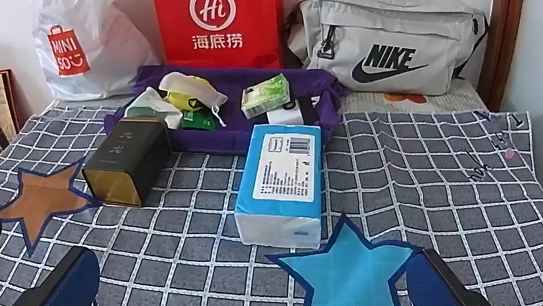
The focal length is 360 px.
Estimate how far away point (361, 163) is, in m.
0.49
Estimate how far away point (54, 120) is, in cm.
63.7
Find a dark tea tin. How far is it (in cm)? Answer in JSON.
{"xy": [126, 163], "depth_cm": 42.6}
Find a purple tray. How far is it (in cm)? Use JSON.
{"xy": [305, 110], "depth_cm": 57.5}
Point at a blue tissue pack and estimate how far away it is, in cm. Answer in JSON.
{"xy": [282, 181], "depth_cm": 39.2}
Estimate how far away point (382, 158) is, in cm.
48.9
